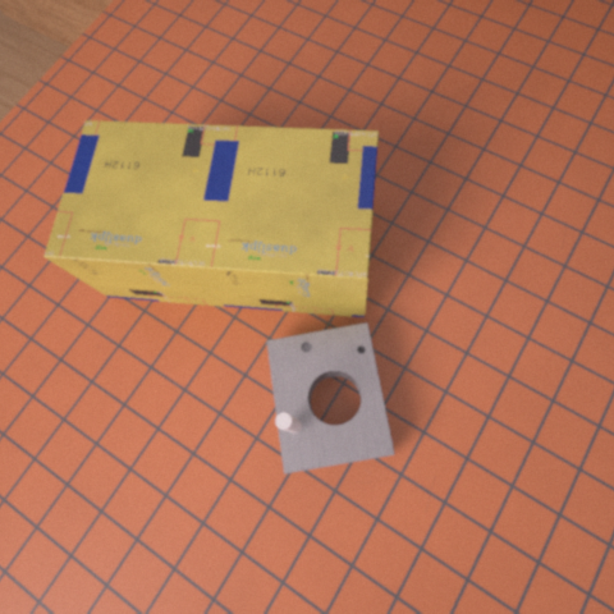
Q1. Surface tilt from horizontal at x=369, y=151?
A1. 1 degree

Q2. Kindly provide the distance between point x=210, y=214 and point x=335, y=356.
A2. 14cm

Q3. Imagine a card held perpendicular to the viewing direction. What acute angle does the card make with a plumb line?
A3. 72 degrees

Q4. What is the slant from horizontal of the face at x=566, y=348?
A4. 0 degrees

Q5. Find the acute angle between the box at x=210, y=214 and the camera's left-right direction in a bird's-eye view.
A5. 6 degrees

